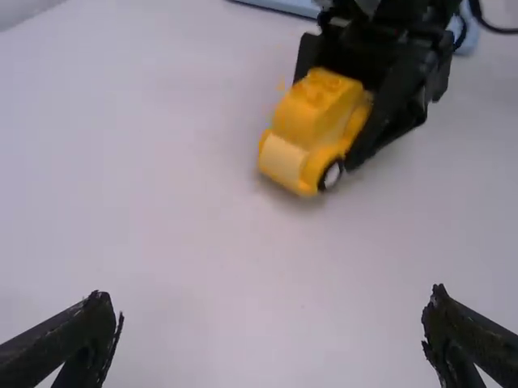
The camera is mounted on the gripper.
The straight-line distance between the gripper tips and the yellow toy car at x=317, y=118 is 5 inches.
